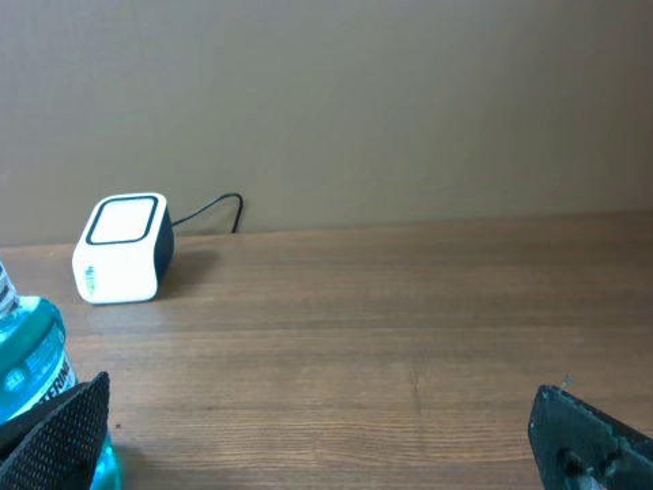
distance camera to pixel column 120, row 97: 560 mm
pixel column 291, row 119 camera depth: 572 mm
pixel column 45, row 249 camera distance: 624 mm
